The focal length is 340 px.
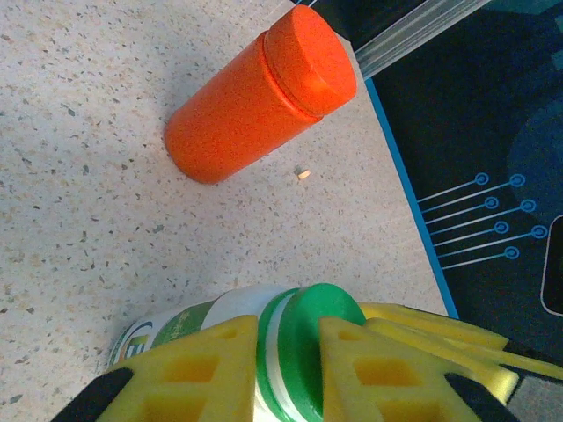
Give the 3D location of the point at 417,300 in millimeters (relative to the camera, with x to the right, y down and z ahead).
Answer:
(161, 107, 405)

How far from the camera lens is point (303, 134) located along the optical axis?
34.0 cm

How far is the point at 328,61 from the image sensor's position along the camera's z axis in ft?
0.527

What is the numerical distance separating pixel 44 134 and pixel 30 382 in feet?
0.355

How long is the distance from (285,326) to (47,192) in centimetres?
13.1

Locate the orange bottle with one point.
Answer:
(255, 100)

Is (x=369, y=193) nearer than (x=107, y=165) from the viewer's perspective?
No

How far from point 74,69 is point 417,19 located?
0.499m

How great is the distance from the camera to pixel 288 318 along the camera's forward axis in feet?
0.296

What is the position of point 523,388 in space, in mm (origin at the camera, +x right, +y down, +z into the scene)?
(59, 43, 82)

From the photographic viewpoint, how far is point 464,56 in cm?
49.5

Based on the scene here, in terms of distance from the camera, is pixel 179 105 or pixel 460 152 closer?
pixel 179 105

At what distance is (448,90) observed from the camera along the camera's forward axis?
51.2 centimetres

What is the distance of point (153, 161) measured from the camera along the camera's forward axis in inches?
7.93

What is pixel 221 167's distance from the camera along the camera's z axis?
20.5 cm

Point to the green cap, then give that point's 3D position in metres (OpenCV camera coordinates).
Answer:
(301,343), at (0.005, 0.034, 0.087)

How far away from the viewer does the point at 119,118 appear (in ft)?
0.638

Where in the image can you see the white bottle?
(190,330)

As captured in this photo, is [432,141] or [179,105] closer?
[179,105]

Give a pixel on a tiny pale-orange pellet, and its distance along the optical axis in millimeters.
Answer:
(303, 174), 303 millimeters

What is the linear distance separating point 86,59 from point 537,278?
1.787ft
